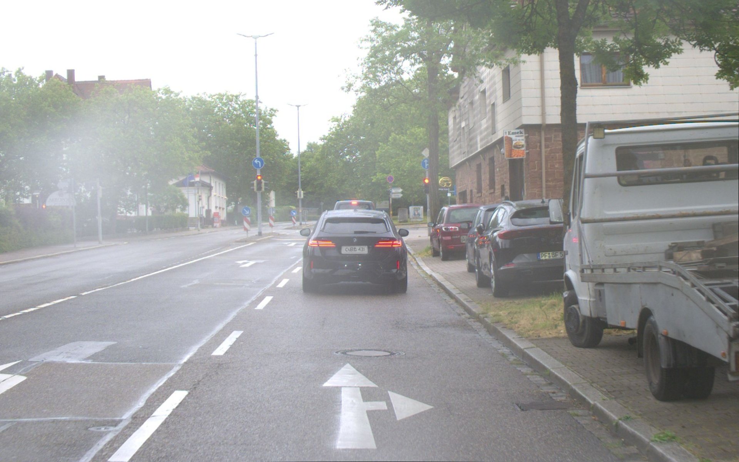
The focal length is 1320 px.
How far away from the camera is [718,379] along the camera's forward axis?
9353mm

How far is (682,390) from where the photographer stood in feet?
30.9

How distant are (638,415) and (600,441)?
67 centimetres

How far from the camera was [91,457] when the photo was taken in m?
7.89

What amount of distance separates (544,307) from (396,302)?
3880mm

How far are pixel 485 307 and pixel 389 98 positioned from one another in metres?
25.3

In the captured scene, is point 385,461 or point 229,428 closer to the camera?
point 385,461

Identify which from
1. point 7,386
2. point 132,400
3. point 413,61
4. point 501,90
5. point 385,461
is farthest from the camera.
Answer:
point 501,90

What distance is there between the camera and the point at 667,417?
359 inches

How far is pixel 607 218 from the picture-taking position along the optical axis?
40.1 ft

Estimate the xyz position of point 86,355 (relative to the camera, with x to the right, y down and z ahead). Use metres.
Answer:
(-2.79, 1.28, 13.14)

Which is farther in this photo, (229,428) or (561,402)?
(561,402)

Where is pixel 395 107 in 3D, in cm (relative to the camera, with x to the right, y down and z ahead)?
(96, -394, 4428)

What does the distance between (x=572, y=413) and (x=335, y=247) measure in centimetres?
1310

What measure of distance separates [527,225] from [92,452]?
1297 cm

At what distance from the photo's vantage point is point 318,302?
20502mm

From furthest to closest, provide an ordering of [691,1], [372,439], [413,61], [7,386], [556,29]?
[413,61]
[556,29]
[691,1]
[7,386]
[372,439]

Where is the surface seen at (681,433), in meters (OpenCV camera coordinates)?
(1.98, 1.29, 8.28)

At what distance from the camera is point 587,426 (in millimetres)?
9225

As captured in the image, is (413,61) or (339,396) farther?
(413,61)

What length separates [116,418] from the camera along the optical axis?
9503 millimetres

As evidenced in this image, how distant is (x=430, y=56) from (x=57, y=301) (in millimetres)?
20823

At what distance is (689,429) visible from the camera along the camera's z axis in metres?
8.51
